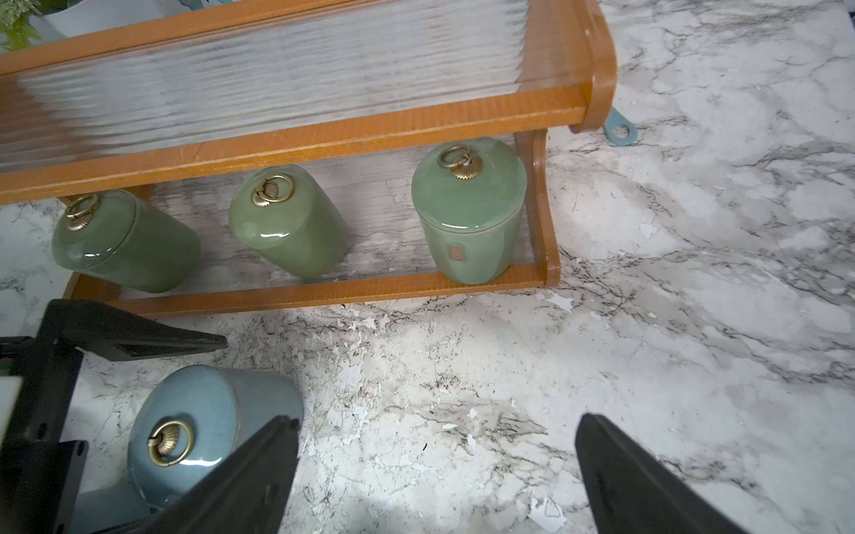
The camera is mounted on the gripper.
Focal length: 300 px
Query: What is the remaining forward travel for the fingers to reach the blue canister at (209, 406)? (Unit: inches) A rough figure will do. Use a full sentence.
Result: Counting only the direction the gripper points, the blue canister at (209, 406) is ahead of the jaw tips by 3 inches.
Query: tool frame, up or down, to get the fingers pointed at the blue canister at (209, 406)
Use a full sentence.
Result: In the end effector's frame, the vertical direction toward the blue canister at (209, 406) is down.
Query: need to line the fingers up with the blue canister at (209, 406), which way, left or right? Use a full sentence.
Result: With respect to the fingers, the blue canister at (209, 406) is located on the left.
